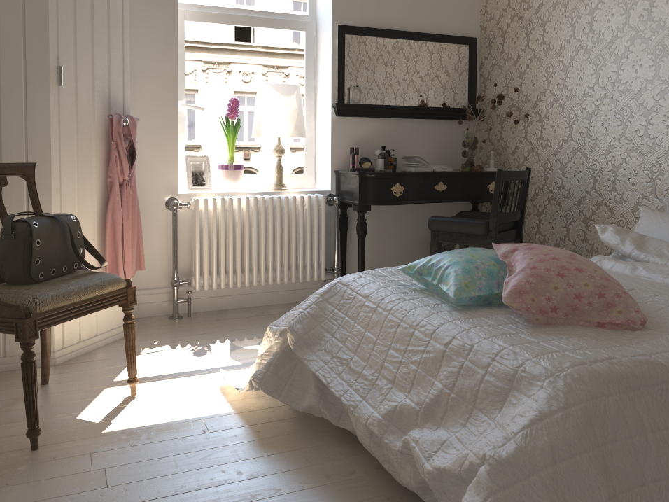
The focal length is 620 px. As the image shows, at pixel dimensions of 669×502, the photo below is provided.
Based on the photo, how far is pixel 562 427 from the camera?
1.18 m

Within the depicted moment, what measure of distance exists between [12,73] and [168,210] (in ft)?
3.88

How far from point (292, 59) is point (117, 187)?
1.56 m

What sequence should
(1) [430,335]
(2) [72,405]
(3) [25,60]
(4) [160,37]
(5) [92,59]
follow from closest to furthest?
(1) [430,335] < (2) [72,405] < (3) [25,60] < (5) [92,59] < (4) [160,37]

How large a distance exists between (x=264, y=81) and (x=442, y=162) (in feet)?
4.34

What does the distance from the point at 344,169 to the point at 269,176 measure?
49 centimetres

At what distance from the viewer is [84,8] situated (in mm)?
2716

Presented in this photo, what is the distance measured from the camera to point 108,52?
9.49 ft

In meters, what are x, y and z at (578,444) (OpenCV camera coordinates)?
(0.44, 0.35, 1.17)

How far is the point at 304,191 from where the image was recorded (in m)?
3.83

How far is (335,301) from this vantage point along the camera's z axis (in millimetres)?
2188

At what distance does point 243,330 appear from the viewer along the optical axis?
3303 mm

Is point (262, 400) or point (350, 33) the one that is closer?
point (262, 400)

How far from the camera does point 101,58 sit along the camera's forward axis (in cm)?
285

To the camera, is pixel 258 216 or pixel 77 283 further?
pixel 258 216

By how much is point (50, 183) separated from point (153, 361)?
2.98 feet

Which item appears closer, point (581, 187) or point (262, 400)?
point (262, 400)

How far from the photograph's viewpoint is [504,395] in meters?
1.36

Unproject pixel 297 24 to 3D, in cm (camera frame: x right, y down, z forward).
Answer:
(-24, -147, 389)

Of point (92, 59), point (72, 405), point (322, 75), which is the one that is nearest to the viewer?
point (72, 405)

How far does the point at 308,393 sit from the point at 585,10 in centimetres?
263

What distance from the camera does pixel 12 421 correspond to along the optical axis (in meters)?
2.21

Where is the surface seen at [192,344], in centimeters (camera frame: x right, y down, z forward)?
(-69, 45, 307)
